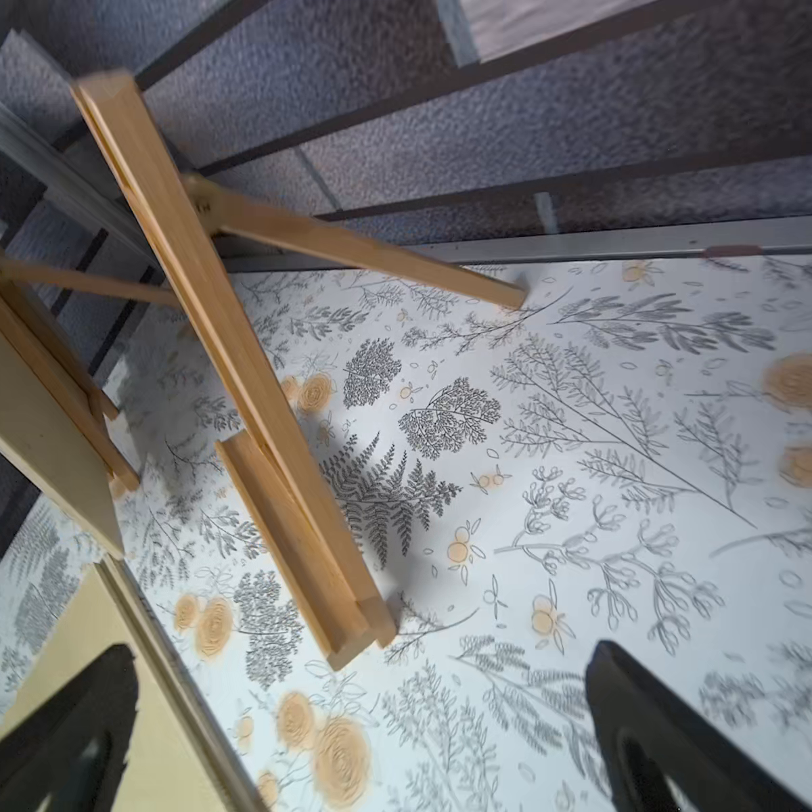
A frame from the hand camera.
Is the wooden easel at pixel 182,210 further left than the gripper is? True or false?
true
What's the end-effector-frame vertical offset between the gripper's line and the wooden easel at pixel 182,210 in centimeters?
7.6 centimetres up
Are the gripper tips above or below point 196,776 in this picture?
above
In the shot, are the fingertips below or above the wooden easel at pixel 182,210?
below
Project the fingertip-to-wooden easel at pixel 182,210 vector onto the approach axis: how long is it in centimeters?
10.0 centimetres
